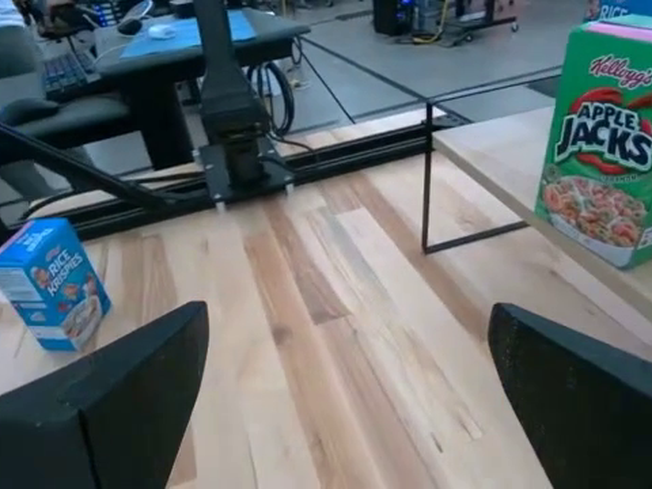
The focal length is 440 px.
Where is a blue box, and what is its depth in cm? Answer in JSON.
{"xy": [48, 283], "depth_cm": 41.7}
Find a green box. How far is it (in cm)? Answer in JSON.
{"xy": [625, 136], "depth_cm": 22.7}
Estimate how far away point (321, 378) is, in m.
0.401
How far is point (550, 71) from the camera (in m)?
3.403
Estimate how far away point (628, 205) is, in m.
0.237
